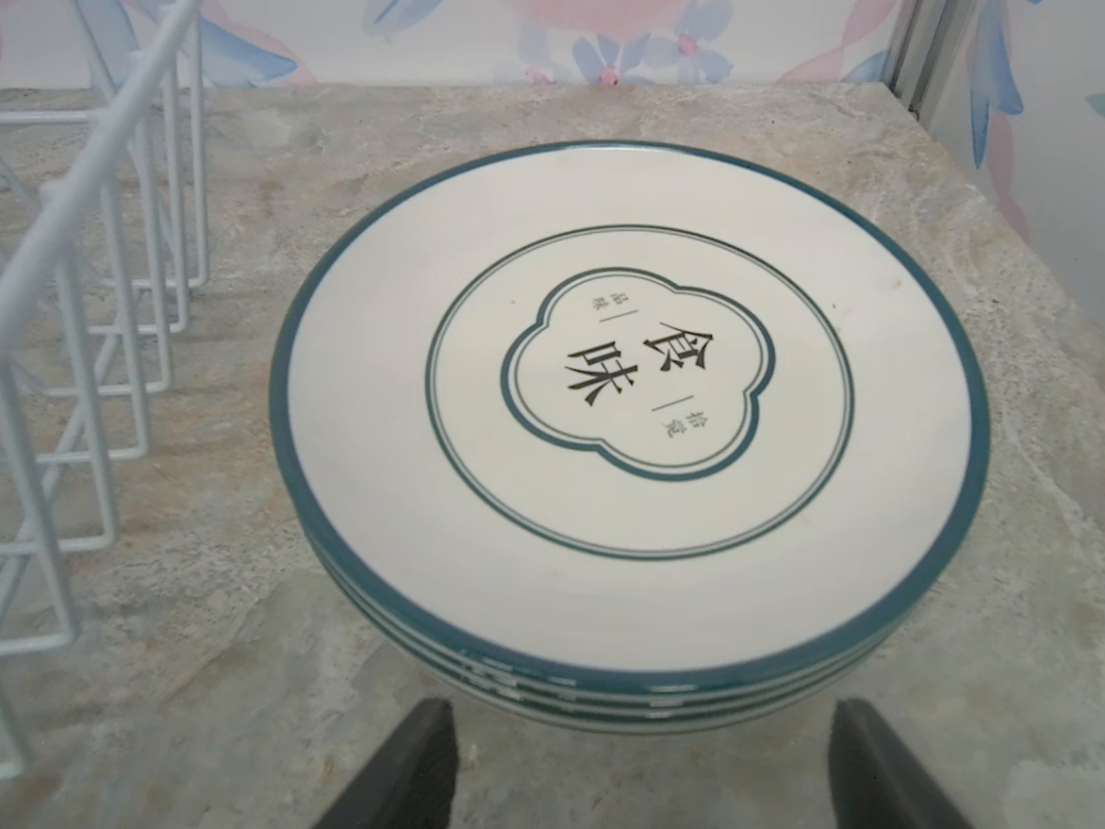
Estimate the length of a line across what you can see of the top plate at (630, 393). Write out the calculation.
True size ≈ 18.5 cm
Edges: (272, 417), (986, 417)
Size in pixels = 986 - 272 = 714 px
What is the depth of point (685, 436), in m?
0.185
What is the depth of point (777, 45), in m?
0.447
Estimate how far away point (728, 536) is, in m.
0.164
